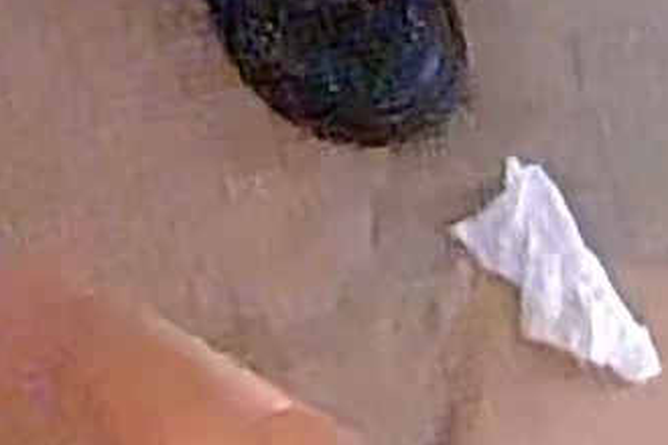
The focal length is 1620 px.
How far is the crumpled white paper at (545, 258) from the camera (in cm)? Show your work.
Opposite edges: (504, 166), (655, 380)
True size ≈ 10.1 cm
Size in pixels = √((655 − 504)² + (380 − 166)²) = 262 px
Distance from the camera = focal length × true size ÷ size in pixels = 1620 × 10.1 ÷ 262 = 62.5 cm
